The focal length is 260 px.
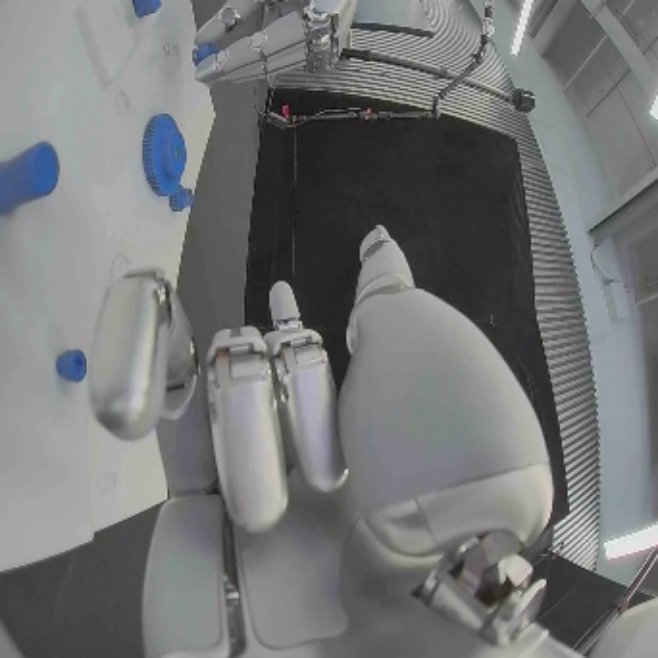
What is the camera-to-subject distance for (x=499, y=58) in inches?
54.67

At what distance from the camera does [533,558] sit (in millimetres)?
829

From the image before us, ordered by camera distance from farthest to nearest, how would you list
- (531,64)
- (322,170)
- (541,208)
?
(531,64)
(541,208)
(322,170)

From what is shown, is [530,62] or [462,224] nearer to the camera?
[462,224]

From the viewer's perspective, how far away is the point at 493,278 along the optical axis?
1022mm

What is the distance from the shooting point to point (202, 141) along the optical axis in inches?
12.00

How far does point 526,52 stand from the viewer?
1507 millimetres

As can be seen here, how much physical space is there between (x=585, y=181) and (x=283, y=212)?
2.358 metres

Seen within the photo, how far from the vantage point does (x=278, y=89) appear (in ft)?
2.930

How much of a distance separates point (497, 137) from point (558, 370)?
3.596 feet

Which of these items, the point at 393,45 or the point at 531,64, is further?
the point at 531,64

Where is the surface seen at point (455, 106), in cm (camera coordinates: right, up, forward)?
(66.7, 97.7, 109.6)

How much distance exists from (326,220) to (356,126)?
0.392 metres

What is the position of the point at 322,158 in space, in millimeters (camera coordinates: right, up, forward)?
(-39, 542, 953)

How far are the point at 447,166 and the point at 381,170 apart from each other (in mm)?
337

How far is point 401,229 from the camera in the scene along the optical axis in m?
0.971

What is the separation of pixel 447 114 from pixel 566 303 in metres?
1.107

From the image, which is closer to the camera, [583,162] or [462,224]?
[462,224]

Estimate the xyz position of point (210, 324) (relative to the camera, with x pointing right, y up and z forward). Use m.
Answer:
(-0.192, 0.004, 0.403)

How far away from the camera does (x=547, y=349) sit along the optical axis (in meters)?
1.033

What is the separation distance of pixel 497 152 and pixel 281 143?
112.0cm

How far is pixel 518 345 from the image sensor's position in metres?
1.017

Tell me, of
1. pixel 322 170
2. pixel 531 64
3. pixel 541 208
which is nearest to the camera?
pixel 322 170
